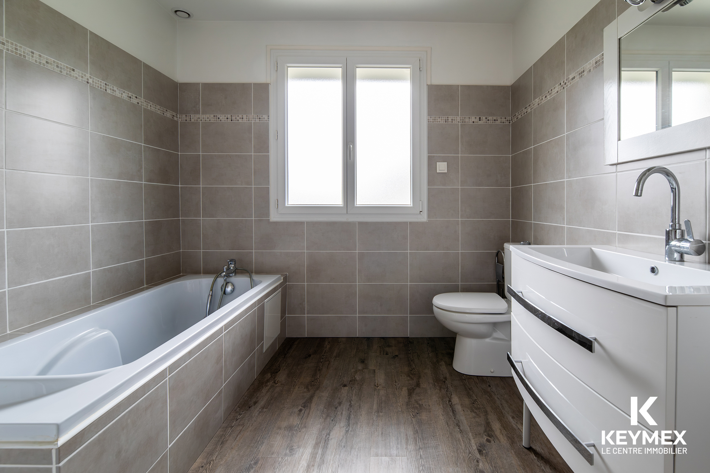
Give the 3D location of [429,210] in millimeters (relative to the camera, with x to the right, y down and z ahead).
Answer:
(573, -199, 2674)

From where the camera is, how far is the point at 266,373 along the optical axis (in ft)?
7.03

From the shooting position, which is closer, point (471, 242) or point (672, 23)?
point (672, 23)

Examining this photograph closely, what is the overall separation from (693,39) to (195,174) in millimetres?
2803

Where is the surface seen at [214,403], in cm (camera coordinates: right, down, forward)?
(-62, 73, 153)

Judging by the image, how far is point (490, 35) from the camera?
263 centimetres

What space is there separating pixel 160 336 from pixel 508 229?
252cm

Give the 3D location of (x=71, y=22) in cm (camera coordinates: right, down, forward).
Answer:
(-141, -107, 173)

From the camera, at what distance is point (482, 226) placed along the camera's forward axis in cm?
268

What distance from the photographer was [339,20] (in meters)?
2.59

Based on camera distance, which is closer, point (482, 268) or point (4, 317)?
point (4, 317)

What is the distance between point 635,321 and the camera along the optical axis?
0.71 metres

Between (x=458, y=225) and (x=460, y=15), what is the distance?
152 centimetres

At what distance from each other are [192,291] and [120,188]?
0.82 metres

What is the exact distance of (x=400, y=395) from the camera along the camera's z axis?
1.88m

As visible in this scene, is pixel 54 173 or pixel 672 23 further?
pixel 54 173

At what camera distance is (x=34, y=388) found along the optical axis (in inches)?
39.3

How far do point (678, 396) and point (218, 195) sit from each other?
2695mm

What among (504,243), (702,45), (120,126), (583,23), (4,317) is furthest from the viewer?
(504,243)

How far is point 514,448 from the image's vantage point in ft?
4.76

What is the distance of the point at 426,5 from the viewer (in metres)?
2.40

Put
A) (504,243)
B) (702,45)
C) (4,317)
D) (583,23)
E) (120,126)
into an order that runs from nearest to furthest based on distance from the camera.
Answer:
(702,45)
(4,317)
(583,23)
(120,126)
(504,243)

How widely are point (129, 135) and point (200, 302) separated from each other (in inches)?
46.2
